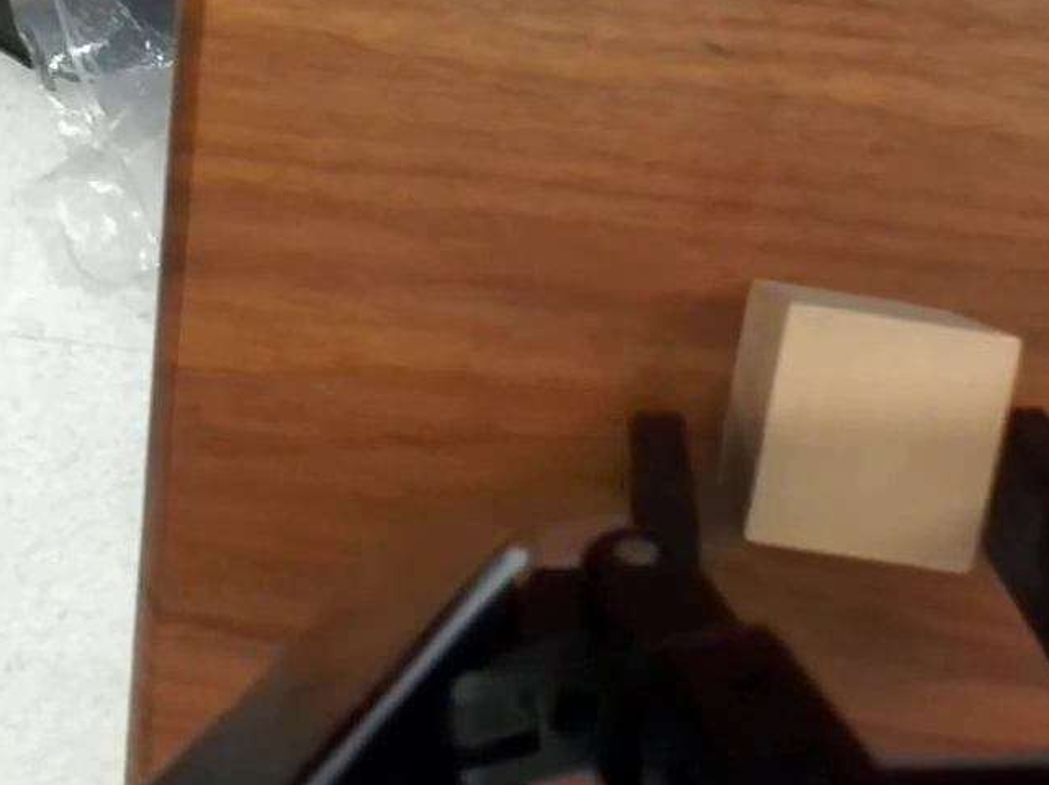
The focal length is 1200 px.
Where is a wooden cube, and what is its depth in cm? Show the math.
Pixel: (877, 445)
Opposite edges: (841, 556), (888, 301)
Size in the image = √((888 - 841)² + (556 - 301)²) = 259 px
Real size ≈ 3.3 cm
Distance from the camera = focal length × real size / size in the image = 1200 × 3.3 / 259 = 15.3 cm
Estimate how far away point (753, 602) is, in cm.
18.1
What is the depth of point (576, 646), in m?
0.12
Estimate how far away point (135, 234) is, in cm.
78.3
